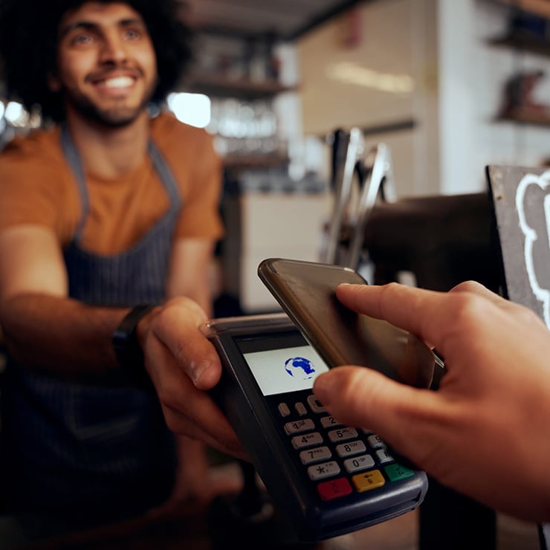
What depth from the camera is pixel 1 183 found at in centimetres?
96

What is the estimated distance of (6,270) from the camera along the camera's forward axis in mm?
822

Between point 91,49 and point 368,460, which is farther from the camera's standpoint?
point 91,49

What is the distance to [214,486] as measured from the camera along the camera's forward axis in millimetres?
831

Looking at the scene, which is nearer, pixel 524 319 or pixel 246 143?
pixel 524 319

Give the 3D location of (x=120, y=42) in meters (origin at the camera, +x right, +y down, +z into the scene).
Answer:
(-0.29, -0.44, 1.04)

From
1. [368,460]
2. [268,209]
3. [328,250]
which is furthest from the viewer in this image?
[268,209]

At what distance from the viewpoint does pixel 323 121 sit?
3.48 m

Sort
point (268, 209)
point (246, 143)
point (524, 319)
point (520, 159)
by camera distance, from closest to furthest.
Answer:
point (524, 319)
point (268, 209)
point (246, 143)
point (520, 159)

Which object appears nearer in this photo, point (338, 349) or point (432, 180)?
point (338, 349)

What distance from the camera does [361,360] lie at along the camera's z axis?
0.91 ft

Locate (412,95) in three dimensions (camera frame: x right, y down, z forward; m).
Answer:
(0.69, -0.91, 2.81)

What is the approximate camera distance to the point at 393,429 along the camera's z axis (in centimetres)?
23

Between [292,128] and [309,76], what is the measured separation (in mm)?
346

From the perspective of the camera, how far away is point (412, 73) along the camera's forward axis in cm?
280

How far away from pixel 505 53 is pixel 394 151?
1.00m

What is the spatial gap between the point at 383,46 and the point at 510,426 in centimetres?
308

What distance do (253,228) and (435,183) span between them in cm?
128

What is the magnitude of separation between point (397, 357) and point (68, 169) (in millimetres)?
907

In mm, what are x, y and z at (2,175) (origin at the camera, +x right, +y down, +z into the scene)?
(-476, -173, 973)

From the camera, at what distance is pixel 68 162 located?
1053mm

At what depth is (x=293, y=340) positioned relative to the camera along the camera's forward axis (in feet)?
1.28

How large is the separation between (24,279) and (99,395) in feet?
1.13
